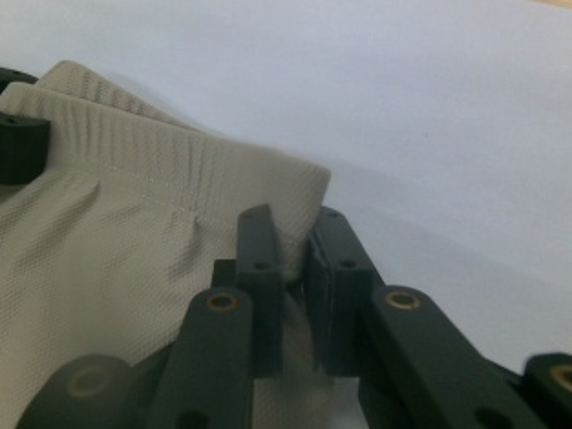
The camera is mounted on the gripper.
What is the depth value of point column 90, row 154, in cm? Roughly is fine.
13 centimeters
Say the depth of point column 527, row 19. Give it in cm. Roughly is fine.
15 centimeters
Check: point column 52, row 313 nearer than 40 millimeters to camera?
nope
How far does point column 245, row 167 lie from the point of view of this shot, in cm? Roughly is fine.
11 centimeters
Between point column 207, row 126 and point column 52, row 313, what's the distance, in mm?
81 millimeters
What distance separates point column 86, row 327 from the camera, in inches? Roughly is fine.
4 inches
